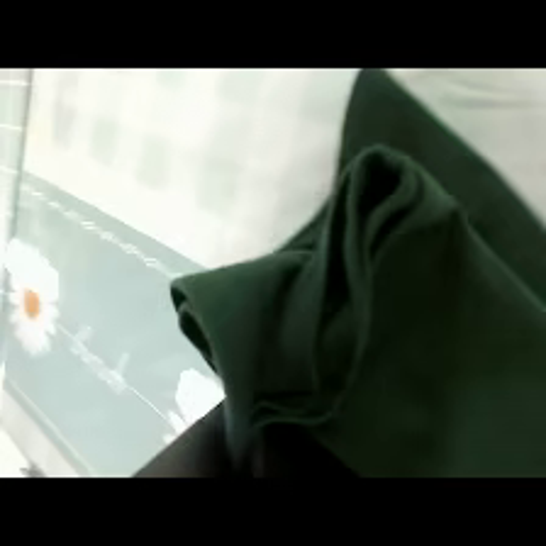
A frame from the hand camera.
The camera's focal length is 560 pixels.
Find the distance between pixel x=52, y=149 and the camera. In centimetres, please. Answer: I'd say 56.6 centimetres.
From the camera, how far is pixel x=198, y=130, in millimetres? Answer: About 407 millimetres from the camera.
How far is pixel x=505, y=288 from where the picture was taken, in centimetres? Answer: Roughly 24.4 centimetres from the viewpoint.
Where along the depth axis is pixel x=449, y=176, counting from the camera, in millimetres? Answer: Estimated at 267 millimetres.
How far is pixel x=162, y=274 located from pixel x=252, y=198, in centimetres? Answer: Around 11.4 centimetres, point to point.
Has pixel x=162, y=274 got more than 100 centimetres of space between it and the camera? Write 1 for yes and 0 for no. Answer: 0
